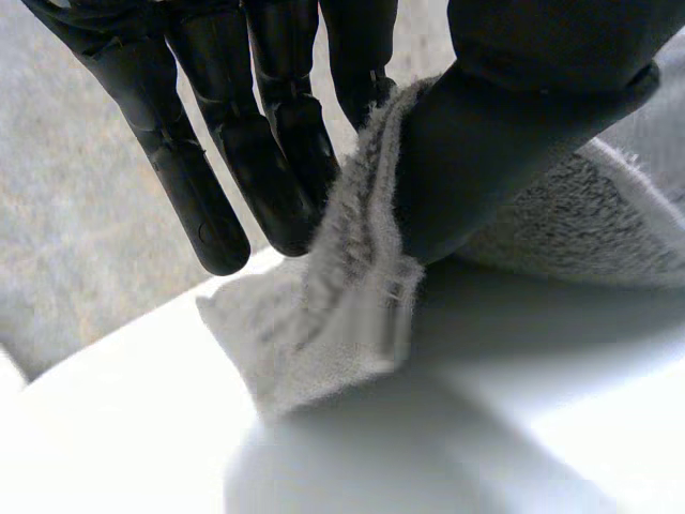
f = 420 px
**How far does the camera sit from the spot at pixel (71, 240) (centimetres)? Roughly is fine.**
About 52 cm.

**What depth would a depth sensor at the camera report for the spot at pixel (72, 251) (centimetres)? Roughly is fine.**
It's roughly 53 cm from the lens.

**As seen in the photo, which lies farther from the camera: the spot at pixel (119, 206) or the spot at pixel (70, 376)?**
I'd go with the spot at pixel (119, 206).

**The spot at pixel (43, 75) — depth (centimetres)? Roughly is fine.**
About 49 cm from the camera.

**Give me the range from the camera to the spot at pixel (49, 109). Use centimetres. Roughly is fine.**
50 cm from the camera.

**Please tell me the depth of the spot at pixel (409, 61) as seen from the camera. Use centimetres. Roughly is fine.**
The depth is 64 cm.

